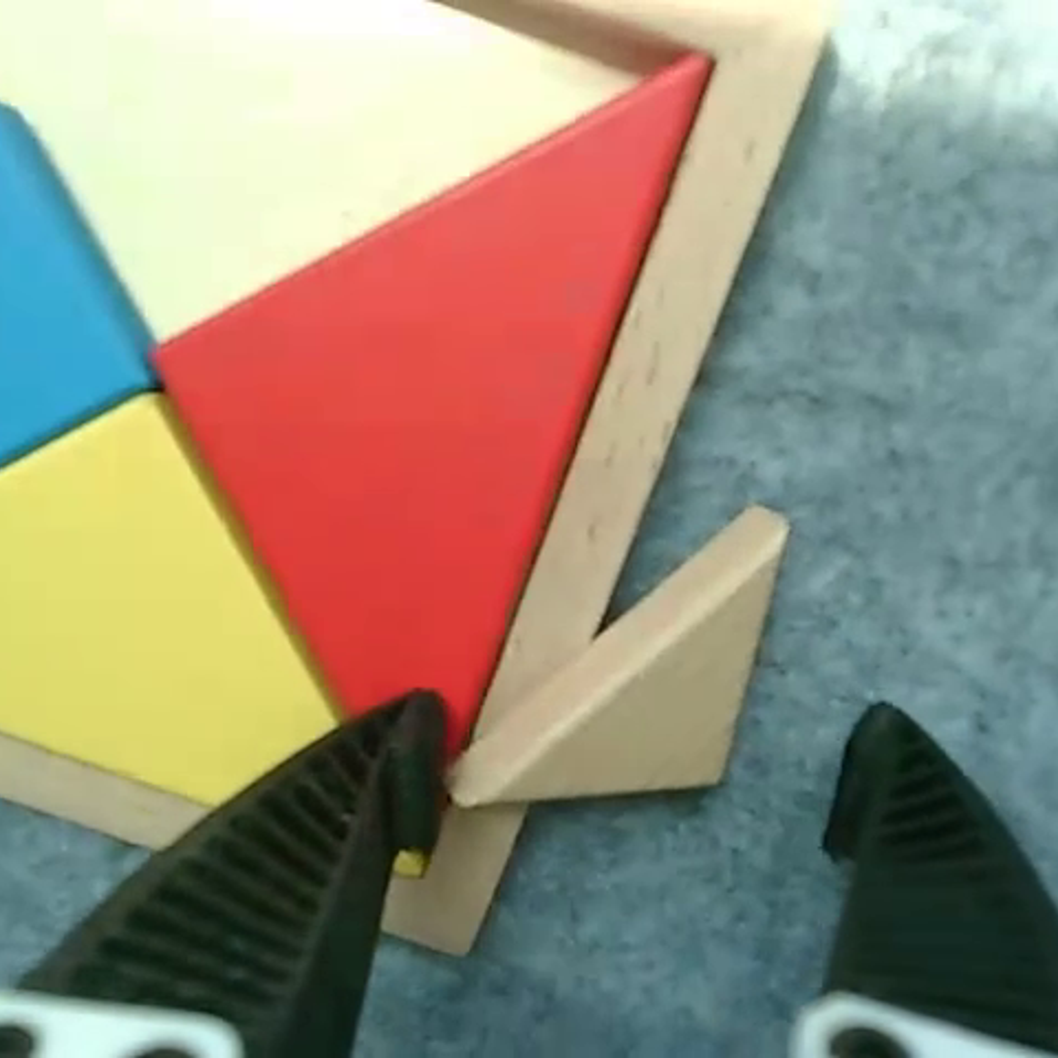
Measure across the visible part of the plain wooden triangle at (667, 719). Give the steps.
True span ≈ 2.4 cm
Edge pixels: (598, 635), (717, 779)
Span in pixels = √((717 - 598)² + (779 - 635)²) = 187 px
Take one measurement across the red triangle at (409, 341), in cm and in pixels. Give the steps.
True span ≈ 3.8 cm
Edge pixels: (265, 289), (586, 406)
Span in pixels = √((586 - 265)² + (406 - 289)²) = 342 px
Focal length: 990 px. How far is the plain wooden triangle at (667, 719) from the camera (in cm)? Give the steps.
Depth = focal length × true span / span in pixels = 990 × 2.4 / 187 = 12.7 cm
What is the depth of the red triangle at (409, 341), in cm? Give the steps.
Depth = focal length × true span / span in pixels = 990 × 3.8 / 342 = 11.0 cm
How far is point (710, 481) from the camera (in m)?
0.120
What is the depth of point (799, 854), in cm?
13.0
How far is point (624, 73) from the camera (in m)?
0.108
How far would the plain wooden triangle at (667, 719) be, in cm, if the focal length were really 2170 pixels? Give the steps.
Depth = focal length × true span / span in pixels = 2170 × 2.4 / 187 = 27.9 cm
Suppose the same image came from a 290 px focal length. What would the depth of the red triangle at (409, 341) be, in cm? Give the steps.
Depth = focal length × true span / span in pixels = 290 × 3.8 / 342 = 3.2 cm
